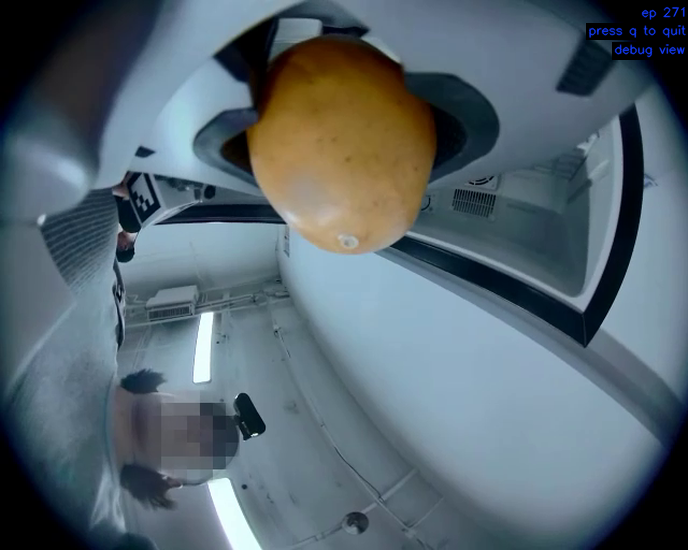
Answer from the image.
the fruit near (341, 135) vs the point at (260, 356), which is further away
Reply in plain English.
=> For the fruit near (341, 135) versus the point at (260, 356), the deeper object is the point at (260, 356).
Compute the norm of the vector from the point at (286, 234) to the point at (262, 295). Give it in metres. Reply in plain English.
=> From the point at (286, 234) to the point at (262, 295) it is 1.21 m.
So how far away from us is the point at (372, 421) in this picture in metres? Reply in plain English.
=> From the viewpoint of this photo, the point at (372, 421) is 1.38 m away.
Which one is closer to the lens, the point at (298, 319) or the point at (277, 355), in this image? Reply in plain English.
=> In this photo, of the point at (298, 319) and the point at (277, 355), the one closer to the camera is the point at (277, 355).
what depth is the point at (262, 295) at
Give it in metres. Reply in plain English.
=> From the viewpoint of this photo, the point at (262, 295) is 2.79 m away.
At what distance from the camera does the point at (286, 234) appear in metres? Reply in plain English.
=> The point at (286, 234) sits 2.52 m from the camera.
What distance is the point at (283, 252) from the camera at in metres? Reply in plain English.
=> From where the picture was taken, the point at (283, 252) is about 2.81 m away.
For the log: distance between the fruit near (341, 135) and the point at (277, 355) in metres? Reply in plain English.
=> Going straight from the fruit near (341, 135) to the point at (277, 355) covers 2.57 m.
